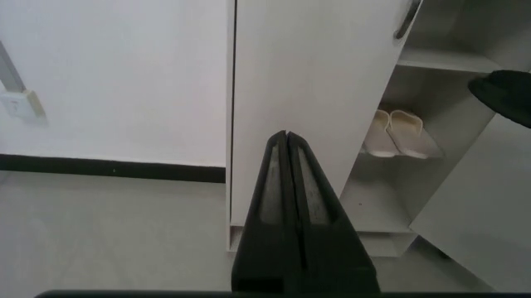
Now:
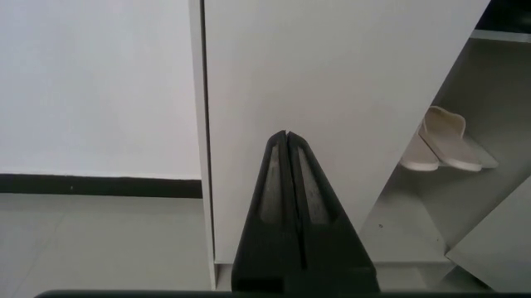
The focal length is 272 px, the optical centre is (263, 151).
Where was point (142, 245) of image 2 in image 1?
[172, 216]
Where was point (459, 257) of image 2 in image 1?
[418, 228]
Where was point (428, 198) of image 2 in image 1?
[400, 183]
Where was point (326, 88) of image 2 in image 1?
[310, 99]
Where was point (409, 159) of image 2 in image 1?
[374, 148]
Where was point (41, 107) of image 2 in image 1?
[100, 106]
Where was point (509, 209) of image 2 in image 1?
[447, 187]
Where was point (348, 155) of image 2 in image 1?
[327, 142]
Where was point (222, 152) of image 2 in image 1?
[245, 138]
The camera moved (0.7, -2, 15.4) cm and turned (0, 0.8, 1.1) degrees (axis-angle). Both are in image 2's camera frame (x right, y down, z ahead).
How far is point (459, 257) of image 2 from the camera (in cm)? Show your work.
Same point in image 1: (418, 228)
Lens distortion: small
Corrected for the turn = (418, 228) rotated by (0, -0.8, -1.1) degrees = (414, 224)
Disparity in x = 414 - 459 = -45 px
Pixels from centre = 414 - 263 = 151 px
Depth = (focal length * move right - pixels from centre * move ahead) / disparity = (272 * 0.7 - 151 * 15.4) / (-45) = (190.4 - 2325.4) / (-45) = -2135 / (-45) = 47.4 cm
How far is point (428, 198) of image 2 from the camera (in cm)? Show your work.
Same point in image 1: (400, 183)
Lens distortion: small
Corrected for the turn = (400, 183) rotated by (0, -0.8, -1.1) degrees = (396, 180)
Disparity in x = 396 - 428 = -32 px
Pixels from centre = 396 - 263 = 133 px
Depth = (focal length * move right - pixels from centre * move ahead) / disparity = (272 * 0.7 - 133 * 15.4) / (-32) = (190.4 - 2048.2) / (-32) = -1857.8 / (-32) = 58.1 cm
